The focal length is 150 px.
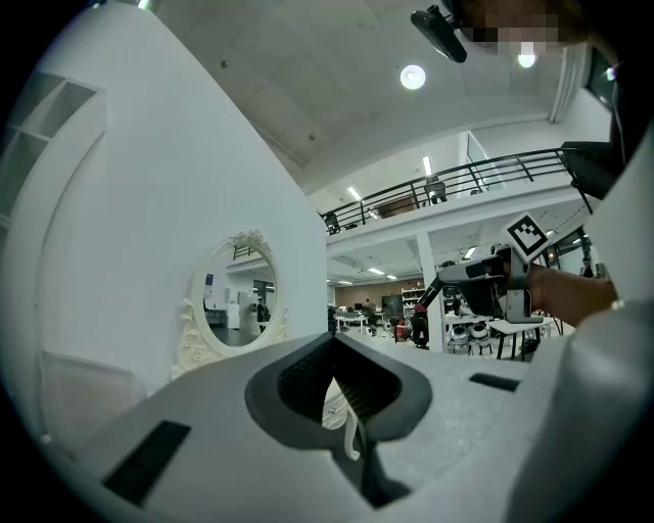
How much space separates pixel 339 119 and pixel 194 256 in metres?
4.869

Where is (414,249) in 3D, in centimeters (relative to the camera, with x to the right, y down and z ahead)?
(220.5, -22.8, 367.8)

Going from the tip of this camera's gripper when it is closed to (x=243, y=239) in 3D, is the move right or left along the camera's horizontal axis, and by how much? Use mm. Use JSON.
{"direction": "left", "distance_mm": 484}

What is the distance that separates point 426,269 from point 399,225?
105.3 cm

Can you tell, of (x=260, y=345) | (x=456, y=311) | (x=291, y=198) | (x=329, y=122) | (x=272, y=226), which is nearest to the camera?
(x=260, y=345)

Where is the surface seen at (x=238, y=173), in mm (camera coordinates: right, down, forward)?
(-589, -559, 848)

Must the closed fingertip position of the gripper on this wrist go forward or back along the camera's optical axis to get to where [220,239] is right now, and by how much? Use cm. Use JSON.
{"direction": "forward", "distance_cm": 59.5}

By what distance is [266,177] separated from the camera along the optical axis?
1059 mm

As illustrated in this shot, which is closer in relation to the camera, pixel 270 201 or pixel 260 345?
pixel 260 345

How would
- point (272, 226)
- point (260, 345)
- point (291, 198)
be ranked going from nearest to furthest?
point (260, 345)
point (272, 226)
point (291, 198)

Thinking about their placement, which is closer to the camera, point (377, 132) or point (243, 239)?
point (243, 239)

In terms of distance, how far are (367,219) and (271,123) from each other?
3.902 metres

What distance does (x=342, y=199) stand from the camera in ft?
19.188

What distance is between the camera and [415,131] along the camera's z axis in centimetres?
309.9

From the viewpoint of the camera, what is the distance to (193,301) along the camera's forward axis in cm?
53.9

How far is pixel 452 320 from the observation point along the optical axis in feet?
7.051

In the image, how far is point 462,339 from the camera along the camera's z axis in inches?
74.41

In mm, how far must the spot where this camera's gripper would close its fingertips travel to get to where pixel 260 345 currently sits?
876

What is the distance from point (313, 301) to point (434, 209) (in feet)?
9.346

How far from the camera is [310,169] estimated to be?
4888 millimetres

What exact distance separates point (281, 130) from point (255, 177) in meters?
4.251

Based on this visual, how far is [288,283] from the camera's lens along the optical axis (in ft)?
3.474

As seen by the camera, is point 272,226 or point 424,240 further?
point 424,240

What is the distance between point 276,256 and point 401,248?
341.8 centimetres

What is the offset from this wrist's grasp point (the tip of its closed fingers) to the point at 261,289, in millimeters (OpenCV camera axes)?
(-446, 148, 831)

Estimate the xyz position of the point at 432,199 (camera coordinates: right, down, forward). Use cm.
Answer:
(238.6, -135.6, 302.9)

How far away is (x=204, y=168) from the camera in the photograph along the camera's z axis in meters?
0.659
